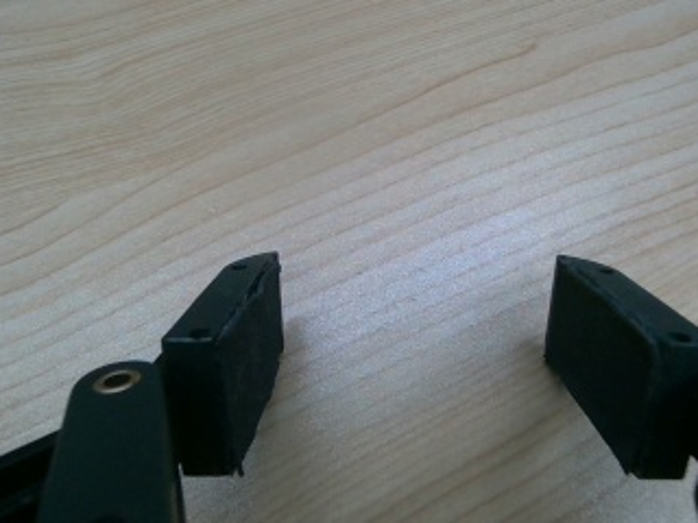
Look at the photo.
Looking at point (642, 92) and point (498, 384), what sits nearer the lens is point (498, 384).
The range offset of point (57, 44) beyond point (352, 391) is 6 cm.
A string stretched from point (352, 391) to point (31, 484) would measure 6 cm.
Seen from the camera, point (598, 303) lies at a depth of 7 cm.
In camera coordinates, point (9, 164) has a depth of 14 cm.
The camera's distance to point (31, 484) comes out to 6 cm.
